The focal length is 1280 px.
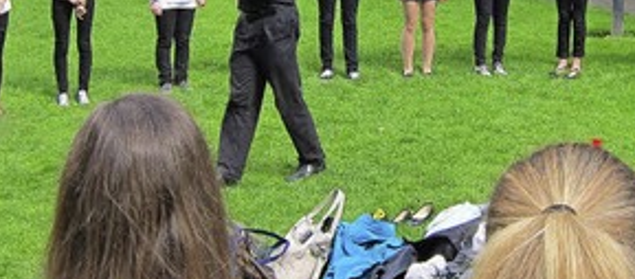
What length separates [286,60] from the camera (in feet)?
26.6

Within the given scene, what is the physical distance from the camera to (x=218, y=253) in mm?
2476

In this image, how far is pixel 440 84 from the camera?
464 inches

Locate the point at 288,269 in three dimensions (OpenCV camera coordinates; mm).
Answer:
(-136, 623, 6168)

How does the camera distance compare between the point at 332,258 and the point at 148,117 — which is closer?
the point at 148,117

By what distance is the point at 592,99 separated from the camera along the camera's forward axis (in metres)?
10.8

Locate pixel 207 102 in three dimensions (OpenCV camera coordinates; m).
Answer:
(-0.96, -0.33, 11.33)

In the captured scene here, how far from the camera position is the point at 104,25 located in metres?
16.2

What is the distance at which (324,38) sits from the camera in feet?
40.4

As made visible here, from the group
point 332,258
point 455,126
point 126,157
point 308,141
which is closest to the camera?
point 126,157

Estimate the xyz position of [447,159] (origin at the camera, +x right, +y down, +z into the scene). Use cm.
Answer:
(90, 14, 880)

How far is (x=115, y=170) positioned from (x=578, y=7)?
33.0 ft

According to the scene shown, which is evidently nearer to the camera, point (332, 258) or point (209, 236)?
point (209, 236)

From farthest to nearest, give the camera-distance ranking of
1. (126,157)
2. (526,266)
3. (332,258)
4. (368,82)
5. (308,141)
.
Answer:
(368,82) > (308,141) > (332,258) > (126,157) > (526,266)

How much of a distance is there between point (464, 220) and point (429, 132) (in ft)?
10.8

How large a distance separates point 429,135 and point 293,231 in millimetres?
3455

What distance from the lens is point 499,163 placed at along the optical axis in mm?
8603

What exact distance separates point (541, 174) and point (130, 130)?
764mm

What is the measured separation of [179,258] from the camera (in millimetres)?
2400

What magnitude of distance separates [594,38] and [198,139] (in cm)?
1254

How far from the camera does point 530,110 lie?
34.1 ft

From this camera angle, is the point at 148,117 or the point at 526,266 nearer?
the point at 526,266

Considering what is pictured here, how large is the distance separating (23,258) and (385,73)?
617 cm
